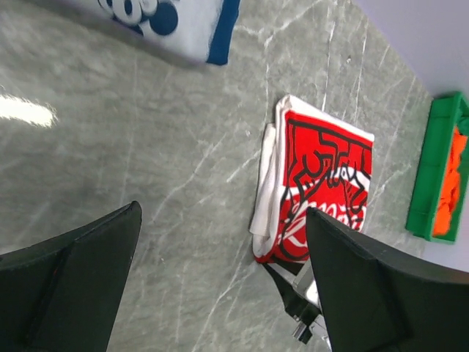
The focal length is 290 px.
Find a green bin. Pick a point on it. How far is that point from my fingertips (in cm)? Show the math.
Where the fingertips would meet: at (222, 212), depth ≈ 14.9 cm
Green bin: at (429, 177), depth ≈ 70.3 cm
Forward = object depth − fingertip depth = 70.3 − 14.9 = 55.4 cm
Right of the fingertips ≈ 49.0 cm
Down from the fingertips ≈ -1.9 cm
Distance = √(forward² + right² + down²) = √(55.4² + 49.0² + (-1.9)²) = 74.0 cm
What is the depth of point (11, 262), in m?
0.072
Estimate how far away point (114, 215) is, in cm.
12.2
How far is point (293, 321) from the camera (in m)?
0.476
